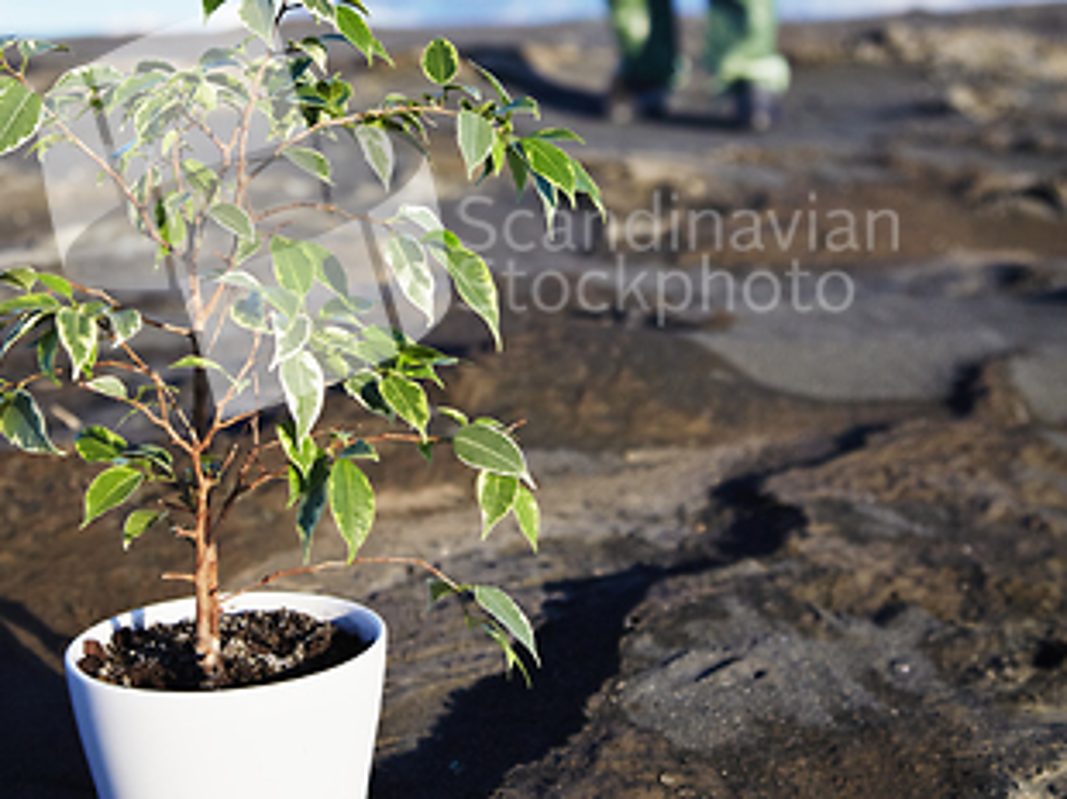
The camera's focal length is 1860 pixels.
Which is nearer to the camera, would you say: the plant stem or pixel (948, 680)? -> The plant stem
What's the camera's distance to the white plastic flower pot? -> 74.9 cm
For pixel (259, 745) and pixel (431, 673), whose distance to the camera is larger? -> Pixel (431, 673)
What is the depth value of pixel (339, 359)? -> 73.5 cm
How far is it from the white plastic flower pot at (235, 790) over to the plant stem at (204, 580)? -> 8.6 cm
